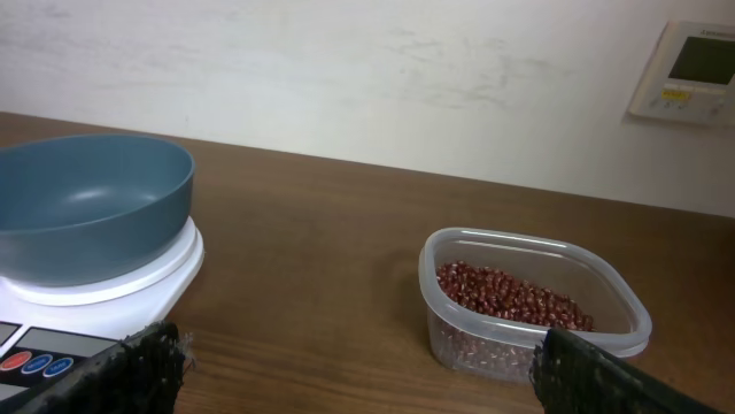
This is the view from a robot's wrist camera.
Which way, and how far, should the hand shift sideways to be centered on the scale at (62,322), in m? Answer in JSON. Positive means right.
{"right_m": -0.217}
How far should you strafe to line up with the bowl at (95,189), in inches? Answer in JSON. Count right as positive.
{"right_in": -10.3}
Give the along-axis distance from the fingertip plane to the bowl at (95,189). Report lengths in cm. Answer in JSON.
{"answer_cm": 25.9}
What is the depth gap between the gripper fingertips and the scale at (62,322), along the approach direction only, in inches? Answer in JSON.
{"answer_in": 5.2}
